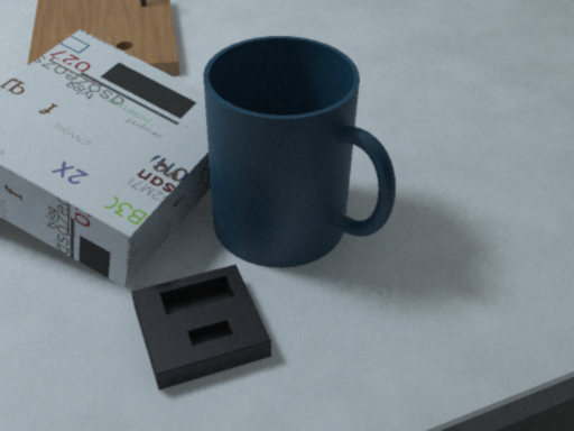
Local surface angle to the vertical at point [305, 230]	0°
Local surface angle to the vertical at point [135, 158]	76°
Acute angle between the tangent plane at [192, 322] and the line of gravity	89°
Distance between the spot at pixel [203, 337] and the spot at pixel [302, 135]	5 inches
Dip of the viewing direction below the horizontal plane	42°
